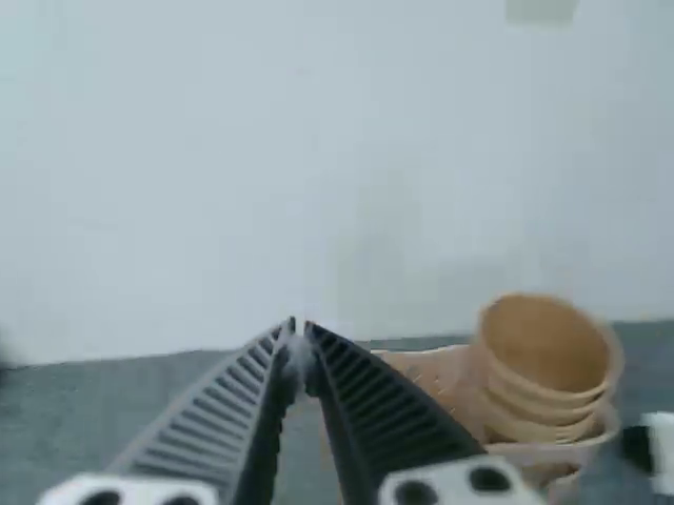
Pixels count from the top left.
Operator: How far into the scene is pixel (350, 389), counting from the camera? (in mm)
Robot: Pixel (350, 389) sits about 101mm away.
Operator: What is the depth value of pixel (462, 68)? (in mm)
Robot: Depth: 373mm.
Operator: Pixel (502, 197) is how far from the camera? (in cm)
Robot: I'd say 45cm.
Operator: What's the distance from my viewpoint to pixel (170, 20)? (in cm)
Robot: It's about 33cm away.
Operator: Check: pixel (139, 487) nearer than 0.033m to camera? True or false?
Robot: false
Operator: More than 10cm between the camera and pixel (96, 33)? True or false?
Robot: true
